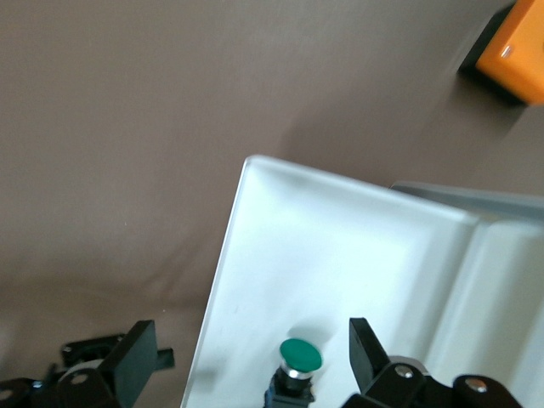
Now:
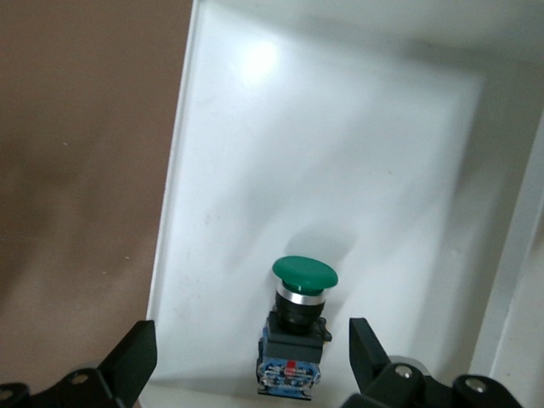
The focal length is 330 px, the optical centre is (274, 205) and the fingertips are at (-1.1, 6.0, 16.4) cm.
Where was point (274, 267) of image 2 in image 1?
[280, 349]
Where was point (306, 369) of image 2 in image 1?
out of view
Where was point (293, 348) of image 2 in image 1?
[288, 405]
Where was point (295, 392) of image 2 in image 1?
out of view
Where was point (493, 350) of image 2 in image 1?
out of view
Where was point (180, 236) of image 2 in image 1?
[217, 318]
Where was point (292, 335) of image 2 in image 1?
[289, 396]
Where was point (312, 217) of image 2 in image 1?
[308, 312]
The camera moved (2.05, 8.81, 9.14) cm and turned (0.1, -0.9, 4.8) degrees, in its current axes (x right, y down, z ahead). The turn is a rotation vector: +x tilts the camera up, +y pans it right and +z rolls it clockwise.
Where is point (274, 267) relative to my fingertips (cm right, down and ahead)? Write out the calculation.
Match in image 1: (280, 349)
Lens distortion: small
With the camera's turn undone = (280, 349) rotated by (-0.1, 0.9, -4.8) degrees = (297, 349)
Disparity in y = 349 - 267 = 82 px
Pixels from centre = 349 - 205 = 144 px
Depth = (focal length * move down - pixels from centre * move ahead) / disparity = (330 * 8.81 - 144 * 9.14) / 82 = (2907.3 - 1316.16) / 82 = 1591.14 / 82 = 19.4 cm
Right of the camera = (x - centre x) * depth / focal length = (274 - 274) * 19.4 / 330 = 0.0 cm
Down from the camera = (y - centre y) * depth / focal length = (267 - 205) * 19.4 / 330 = 3.6 cm
Offset = (right, down, depth) - fingertips = (0.0, 3.6, 19.4) - (-1.1, 6.0, 16.4) = (1.1, -2.4, 3.0) cm
Is that point where the fingertips would close? no
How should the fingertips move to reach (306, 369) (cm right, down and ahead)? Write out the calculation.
Match in image 1: out of view, so can't triangulate
Depth by eye ~ 19.3 cm
Right of the camera = (x - centre x) * depth / focal length = (306 - 274) * 19.3 / 330 = 1.9 cm
Down from the camera = (y - centre y) * depth / focal length = (369 - 205) * 19.3 / 330 = 9.6 cm
Offset = (right, down, depth) - fingertips = (1.9, 9.6, 19.3) - (-1.1, 6.0, 16.4) = (3.0, 3.6, 2.9) cm
Is that point where the fingertips would close? no
